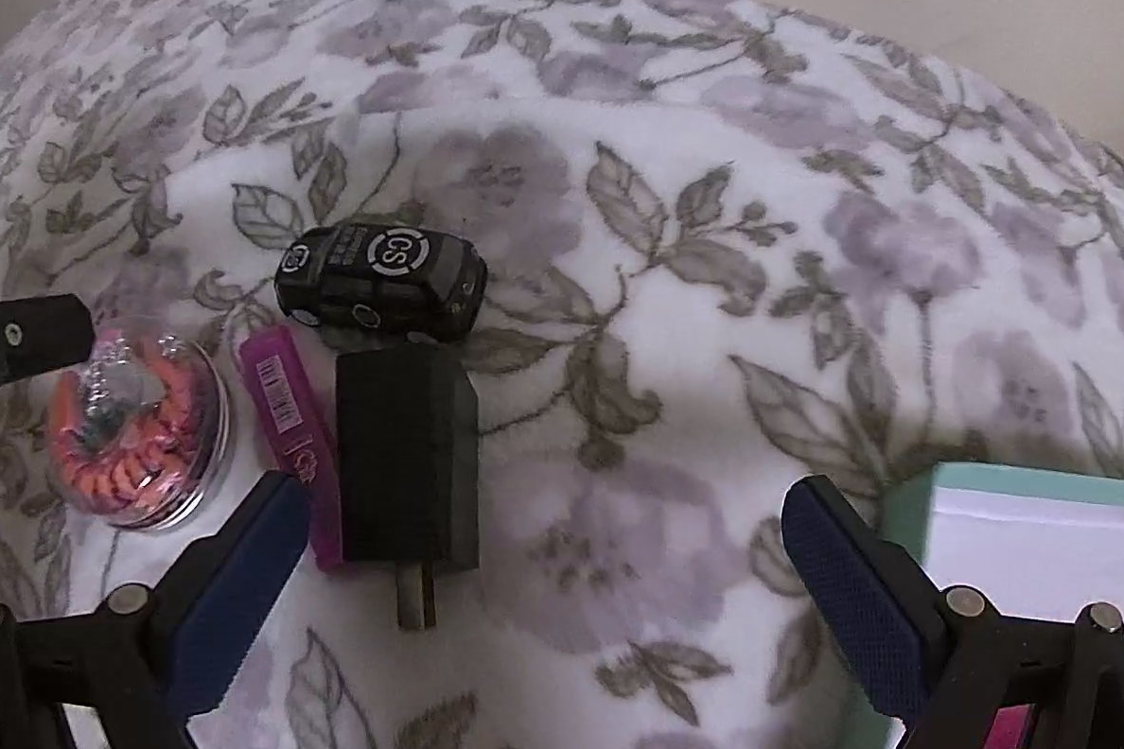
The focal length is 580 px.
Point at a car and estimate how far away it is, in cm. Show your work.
Pixel: (378, 277)
Endpoints: (375, 335), (387, 224)
Size in the image = sqrt((387 - 375)^2 + (335 - 224)^2) = 112 px
Real size: about 3.5 cm
Distance from the camera = focal length * real size / size in the image = 580 * 3.5 / 112 = 18.1 cm
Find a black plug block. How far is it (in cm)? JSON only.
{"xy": [409, 459], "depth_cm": 12.4}
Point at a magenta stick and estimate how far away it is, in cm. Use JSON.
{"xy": [293, 436], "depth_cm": 15.8}
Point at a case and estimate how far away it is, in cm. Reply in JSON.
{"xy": [141, 445], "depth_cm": 14.4}
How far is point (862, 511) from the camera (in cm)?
14.5
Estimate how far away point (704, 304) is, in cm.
18.4
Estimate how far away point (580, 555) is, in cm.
14.7
